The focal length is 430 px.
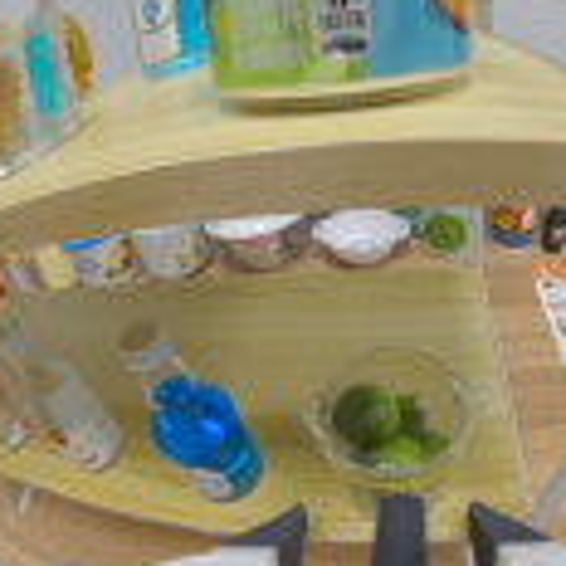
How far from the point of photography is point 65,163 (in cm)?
8.4

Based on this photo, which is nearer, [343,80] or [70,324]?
[343,80]

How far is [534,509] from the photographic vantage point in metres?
0.117

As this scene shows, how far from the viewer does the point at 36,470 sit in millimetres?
223

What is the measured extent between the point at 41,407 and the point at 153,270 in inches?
17.96

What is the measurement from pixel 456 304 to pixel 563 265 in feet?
1.167

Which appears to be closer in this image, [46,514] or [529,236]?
[46,514]

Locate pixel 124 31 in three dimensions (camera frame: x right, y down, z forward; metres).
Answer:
(-0.824, -1.177, 1.655)

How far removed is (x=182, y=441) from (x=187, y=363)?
11.4cm

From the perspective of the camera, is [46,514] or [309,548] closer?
[309,548]

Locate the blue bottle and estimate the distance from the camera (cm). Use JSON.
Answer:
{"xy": [202, 431], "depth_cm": 16.2}

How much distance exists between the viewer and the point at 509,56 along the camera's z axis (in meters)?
0.111

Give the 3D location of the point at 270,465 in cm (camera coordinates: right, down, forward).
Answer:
(-0.9, 9.1, 20.1)

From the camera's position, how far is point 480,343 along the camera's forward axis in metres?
0.233

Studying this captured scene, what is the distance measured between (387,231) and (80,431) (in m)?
0.478

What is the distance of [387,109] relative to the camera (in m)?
0.065

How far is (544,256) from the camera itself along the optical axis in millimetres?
517

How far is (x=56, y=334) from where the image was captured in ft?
1.095
